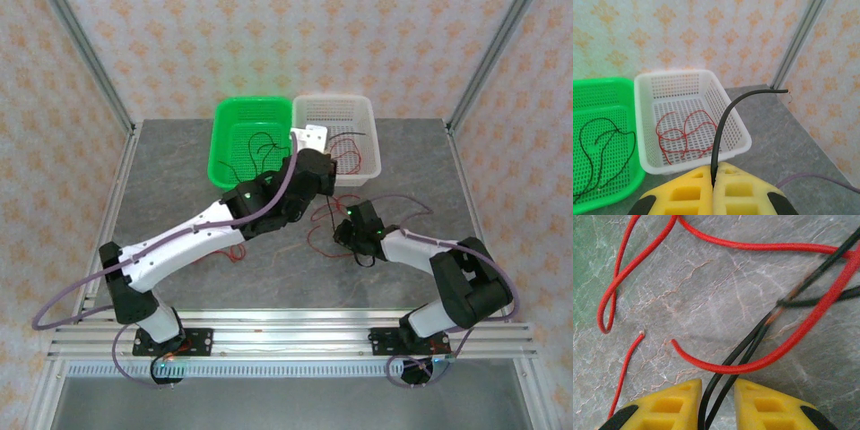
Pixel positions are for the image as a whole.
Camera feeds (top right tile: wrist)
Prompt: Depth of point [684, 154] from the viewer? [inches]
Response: Close to 19.4 inches.

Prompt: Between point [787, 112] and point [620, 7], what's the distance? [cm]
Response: Just about 64.5 centimeters.

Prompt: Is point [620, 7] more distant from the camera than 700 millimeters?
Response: no

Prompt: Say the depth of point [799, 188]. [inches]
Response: Roughly 19.0 inches.

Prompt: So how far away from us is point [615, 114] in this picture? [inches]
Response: Its depth is about 22.1 inches.

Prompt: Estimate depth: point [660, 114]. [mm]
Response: About 586 millimeters from the camera.

